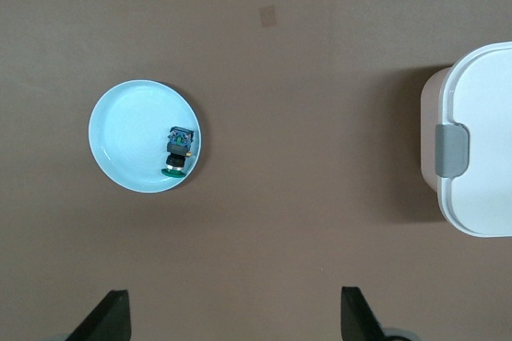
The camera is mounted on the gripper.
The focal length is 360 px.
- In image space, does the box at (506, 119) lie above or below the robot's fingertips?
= above
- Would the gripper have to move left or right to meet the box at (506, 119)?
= right
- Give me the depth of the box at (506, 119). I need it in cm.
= 40.6
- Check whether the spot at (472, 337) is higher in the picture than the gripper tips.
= no
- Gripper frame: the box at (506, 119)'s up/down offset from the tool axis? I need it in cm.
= up by 8.7
